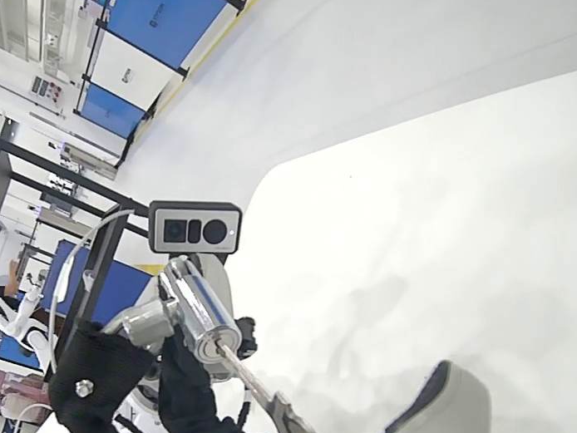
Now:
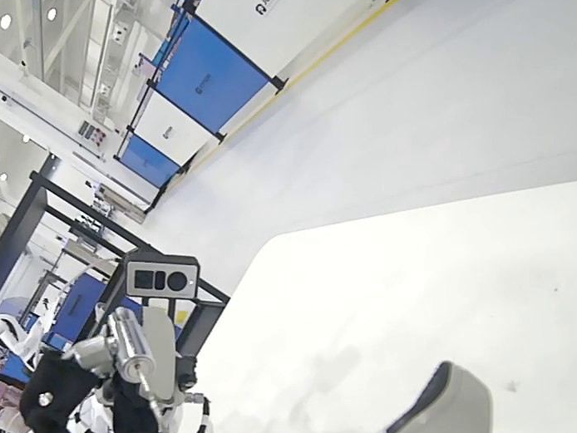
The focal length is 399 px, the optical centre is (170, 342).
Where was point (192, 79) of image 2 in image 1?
[144, 12]
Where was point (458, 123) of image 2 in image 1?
[444, 18]
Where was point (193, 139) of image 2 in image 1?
[154, 79]
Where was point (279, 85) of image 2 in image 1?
[239, 5]
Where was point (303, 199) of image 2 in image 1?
[284, 127]
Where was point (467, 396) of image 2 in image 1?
on the gripper
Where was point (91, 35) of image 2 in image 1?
out of view
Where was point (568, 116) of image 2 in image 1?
out of view
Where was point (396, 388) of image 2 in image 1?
[460, 321]
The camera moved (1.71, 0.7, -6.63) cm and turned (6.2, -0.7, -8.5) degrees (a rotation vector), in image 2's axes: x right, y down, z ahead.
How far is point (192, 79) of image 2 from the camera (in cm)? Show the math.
In image 1: (144, 12)
Lens distortion: too large to triangulate
Depth by eye ≈ 428.4 cm
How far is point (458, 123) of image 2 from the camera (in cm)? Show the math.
In image 1: (444, 18)
Lens distortion: too large to triangulate
Depth by eye ≈ 142.9 cm
